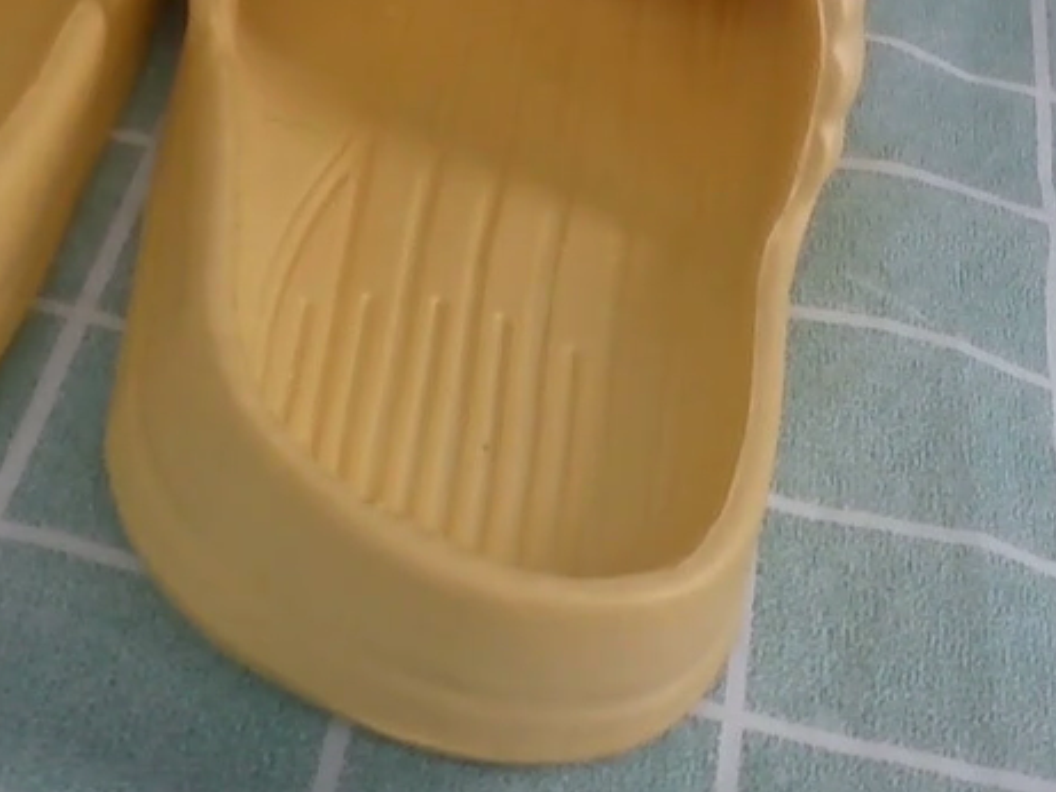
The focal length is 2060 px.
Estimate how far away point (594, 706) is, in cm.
23.1
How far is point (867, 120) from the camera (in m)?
0.354
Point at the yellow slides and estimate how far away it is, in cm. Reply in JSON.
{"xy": [436, 204], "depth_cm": 29.2}
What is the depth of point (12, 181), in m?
0.256
